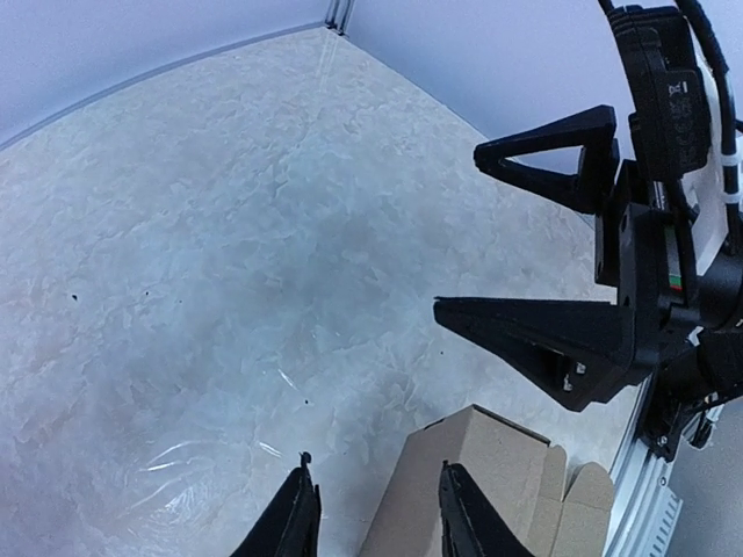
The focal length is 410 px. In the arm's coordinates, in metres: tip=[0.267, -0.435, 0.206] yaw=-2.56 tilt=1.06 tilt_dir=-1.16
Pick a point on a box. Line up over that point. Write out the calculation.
Box: at (519, 472)
Going straight down, the gripper lands at: (295, 503)
Gap right in the image ≈ 0.113 m
Gap up in the image ≈ 0.010 m
Image right, in the arm's axes = (cos(yaw), sin(yaw)) = (cos(-2.56), sin(-2.56)) = (-0.836, -0.549)
Image up, in the arm's axes = (-sin(yaw), cos(yaw)) = (0.549, -0.836)
Move = gap right × image right + gap up × image up = 0.113 × (-0.836, -0.549) + 0.010 × (0.549, -0.836) = (-0.089, -0.070) m
Goal = tip + move = (0.267, -0.435) + (-0.089, -0.070) = (0.178, -0.505) m
Length of the move = √((-0.089)² + (-0.070)²) = 0.113 m
Lined up before the move (within 0.02 m)? 0.113 ≥ 0.02, so no
